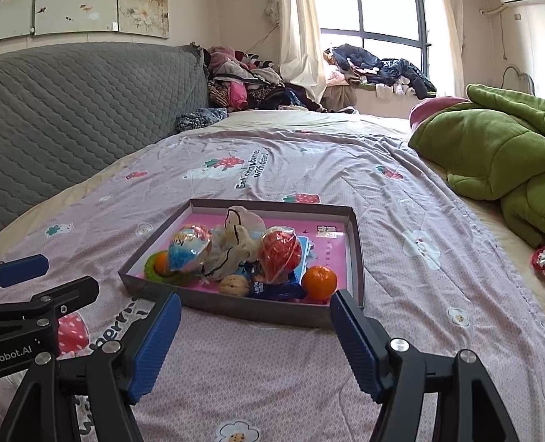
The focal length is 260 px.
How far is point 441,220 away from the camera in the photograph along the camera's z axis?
0.421 m

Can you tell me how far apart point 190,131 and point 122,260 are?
992 millimetres

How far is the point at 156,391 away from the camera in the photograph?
0.588ft

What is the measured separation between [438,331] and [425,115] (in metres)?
0.771

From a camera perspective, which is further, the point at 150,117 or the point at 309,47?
the point at 309,47

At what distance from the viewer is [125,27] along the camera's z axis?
101.3cm

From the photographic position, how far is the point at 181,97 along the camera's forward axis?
136.6cm

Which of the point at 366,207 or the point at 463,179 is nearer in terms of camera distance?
the point at 366,207

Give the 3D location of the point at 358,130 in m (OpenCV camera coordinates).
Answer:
(0.410, -0.427, 1.110)

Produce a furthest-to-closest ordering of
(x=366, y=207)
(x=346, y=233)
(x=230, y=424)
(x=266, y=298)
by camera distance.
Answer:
(x=366, y=207)
(x=346, y=233)
(x=266, y=298)
(x=230, y=424)

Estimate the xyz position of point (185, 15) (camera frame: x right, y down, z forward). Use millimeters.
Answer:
(-718, -1798, 1602)

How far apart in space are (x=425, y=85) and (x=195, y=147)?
281.7 centimetres

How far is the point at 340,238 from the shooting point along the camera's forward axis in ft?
1.265

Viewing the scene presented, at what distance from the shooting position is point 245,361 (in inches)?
8.47

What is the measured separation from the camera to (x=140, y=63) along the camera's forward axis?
1.022m

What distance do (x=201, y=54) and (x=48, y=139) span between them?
4.781 ft

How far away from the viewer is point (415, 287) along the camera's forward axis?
0.940 ft

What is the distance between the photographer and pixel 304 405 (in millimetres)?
176

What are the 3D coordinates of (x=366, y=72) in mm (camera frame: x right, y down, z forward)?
(1067, -1655, 2396)

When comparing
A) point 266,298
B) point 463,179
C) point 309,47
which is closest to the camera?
point 266,298

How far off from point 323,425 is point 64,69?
1170 mm

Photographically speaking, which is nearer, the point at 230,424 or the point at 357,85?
the point at 230,424

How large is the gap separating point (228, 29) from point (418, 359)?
3108 millimetres
